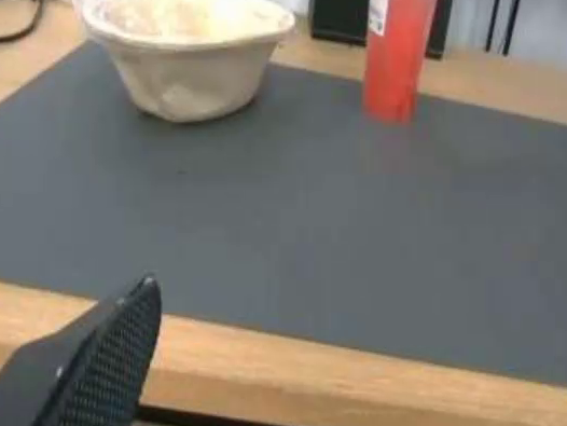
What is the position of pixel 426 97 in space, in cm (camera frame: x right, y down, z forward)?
(17.7, -10.7, 63.9)

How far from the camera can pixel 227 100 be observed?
488 mm

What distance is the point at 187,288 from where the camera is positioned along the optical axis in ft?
1.02

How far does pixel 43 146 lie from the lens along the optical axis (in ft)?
1.38

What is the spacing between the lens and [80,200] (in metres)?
0.37

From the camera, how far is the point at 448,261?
1.197 ft

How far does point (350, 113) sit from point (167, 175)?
226 mm

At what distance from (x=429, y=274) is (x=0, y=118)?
35.5 cm

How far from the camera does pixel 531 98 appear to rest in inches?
27.46

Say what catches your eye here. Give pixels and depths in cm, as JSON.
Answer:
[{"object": "beige bowl", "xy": [185, 46], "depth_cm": 41.8}]

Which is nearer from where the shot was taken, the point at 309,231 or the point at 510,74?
the point at 309,231

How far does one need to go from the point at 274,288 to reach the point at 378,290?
0.07 m

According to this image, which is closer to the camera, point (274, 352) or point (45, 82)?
point (274, 352)

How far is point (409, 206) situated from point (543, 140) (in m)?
0.26

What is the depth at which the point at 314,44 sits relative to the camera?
75.3cm

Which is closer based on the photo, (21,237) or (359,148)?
(21,237)

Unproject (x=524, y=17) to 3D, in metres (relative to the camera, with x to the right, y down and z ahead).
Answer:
(1.433, -0.872, 3.018)

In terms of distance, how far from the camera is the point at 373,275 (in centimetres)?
34.1
